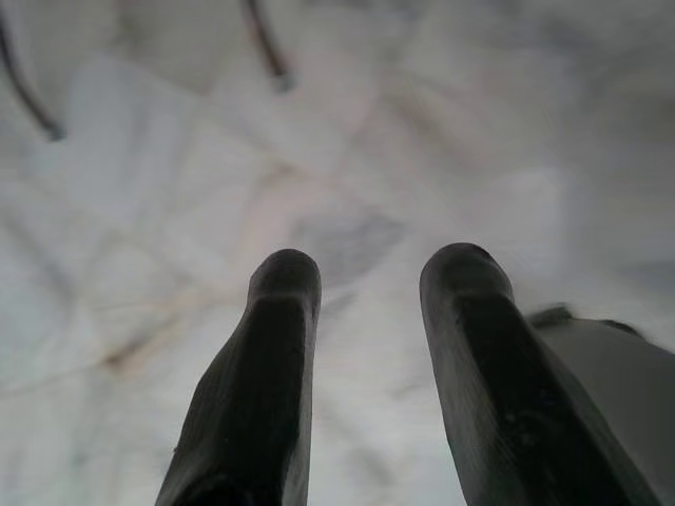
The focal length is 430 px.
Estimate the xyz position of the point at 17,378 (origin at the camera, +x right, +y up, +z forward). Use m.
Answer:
(-0.599, -0.234, 0.821)

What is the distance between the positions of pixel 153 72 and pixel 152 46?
0.145 feet

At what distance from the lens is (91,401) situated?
0.781 metres

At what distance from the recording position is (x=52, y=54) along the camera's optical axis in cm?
78.9

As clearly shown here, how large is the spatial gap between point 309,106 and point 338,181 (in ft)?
0.444

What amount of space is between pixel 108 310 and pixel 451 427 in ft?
2.659

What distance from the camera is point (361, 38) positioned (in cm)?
68.2

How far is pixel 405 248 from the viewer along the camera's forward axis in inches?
24.14

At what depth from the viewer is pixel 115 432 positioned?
77.1 centimetres

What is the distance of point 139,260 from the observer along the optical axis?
75.0cm

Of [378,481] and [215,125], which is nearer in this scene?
[378,481]

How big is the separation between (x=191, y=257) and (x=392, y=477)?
0.467m

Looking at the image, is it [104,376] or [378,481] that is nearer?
[378,481]

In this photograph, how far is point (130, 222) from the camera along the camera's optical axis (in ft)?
2.467

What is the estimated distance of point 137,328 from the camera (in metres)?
0.754

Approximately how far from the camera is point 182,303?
734mm

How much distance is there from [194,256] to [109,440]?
36.8 centimetres

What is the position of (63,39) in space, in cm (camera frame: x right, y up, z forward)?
(-49.1, 38.5, 78.4)

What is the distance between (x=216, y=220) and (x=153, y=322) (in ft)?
0.683

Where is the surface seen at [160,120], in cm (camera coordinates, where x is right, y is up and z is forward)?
(-30.1, 22.7, 74.3)
